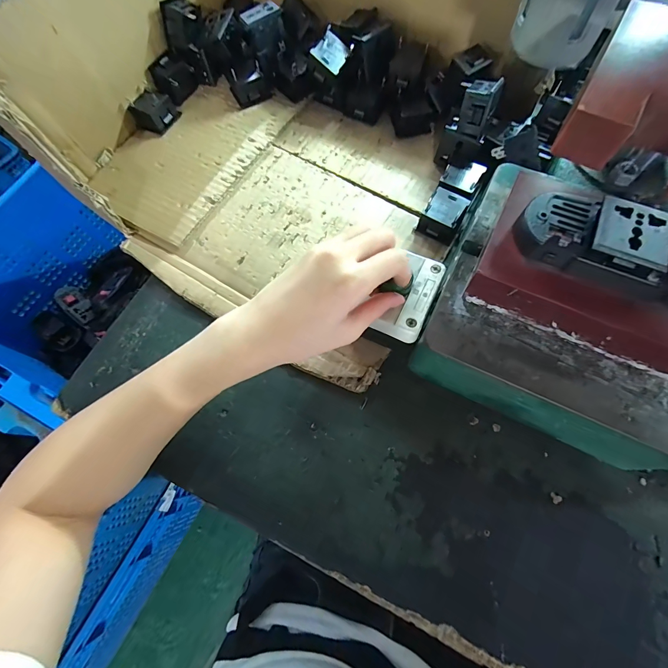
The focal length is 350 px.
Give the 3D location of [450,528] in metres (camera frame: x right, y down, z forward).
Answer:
(0.088, 0.147, 0.262)

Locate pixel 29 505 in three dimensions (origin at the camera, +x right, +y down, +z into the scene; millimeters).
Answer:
(-204, 115, 233)

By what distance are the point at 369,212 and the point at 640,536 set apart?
0.35m

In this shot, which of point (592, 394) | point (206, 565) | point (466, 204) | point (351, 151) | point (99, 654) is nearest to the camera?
point (592, 394)

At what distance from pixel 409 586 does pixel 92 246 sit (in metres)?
0.82

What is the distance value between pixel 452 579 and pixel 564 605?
78mm

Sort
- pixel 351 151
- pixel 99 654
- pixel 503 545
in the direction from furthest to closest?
pixel 99 654 → pixel 351 151 → pixel 503 545

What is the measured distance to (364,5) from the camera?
0.39m

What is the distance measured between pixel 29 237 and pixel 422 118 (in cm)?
68.3

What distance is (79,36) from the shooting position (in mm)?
324

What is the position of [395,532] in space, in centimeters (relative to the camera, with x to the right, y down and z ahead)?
(4.7, 15.1, 26.3)

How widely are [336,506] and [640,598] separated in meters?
0.22

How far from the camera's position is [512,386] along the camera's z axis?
24.4cm

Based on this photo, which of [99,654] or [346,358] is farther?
[99,654]

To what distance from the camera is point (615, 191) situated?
29.0cm

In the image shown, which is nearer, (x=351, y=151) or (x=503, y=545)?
(x=503, y=545)

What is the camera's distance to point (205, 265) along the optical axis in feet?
1.12

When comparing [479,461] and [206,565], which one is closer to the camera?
[479,461]

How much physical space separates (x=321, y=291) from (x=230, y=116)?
322 millimetres

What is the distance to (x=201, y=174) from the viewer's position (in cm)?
37.0

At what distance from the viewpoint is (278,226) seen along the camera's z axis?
35.5cm

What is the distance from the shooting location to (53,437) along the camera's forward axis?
0.25m

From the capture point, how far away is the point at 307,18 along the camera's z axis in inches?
15.89
